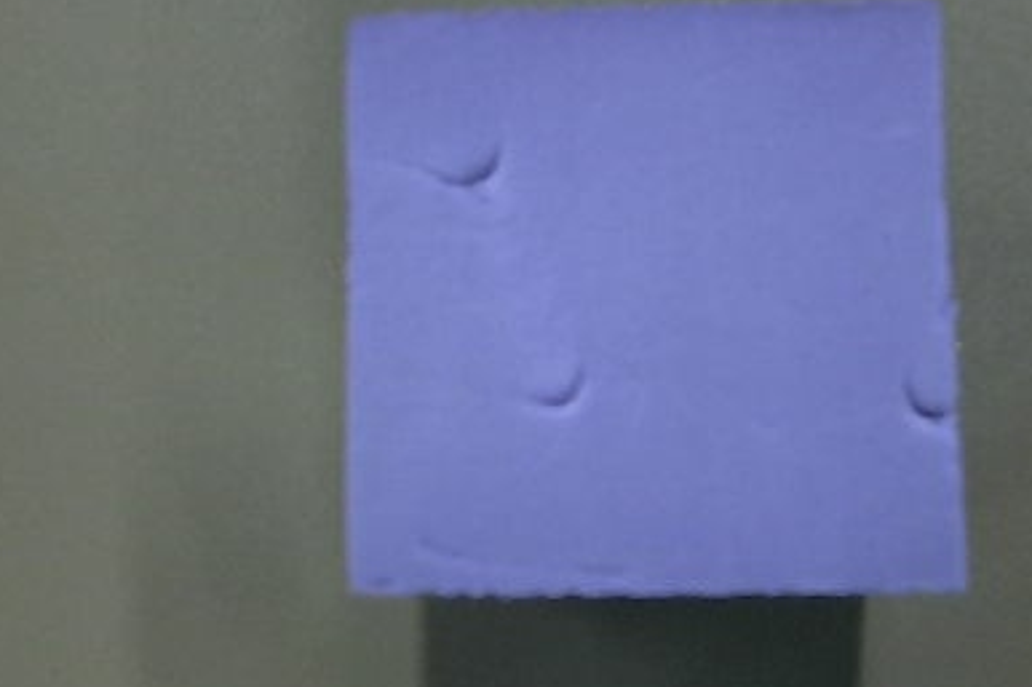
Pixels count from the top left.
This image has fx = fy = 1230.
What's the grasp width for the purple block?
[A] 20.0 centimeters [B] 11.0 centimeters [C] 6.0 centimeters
[C] 6.0 centimeters
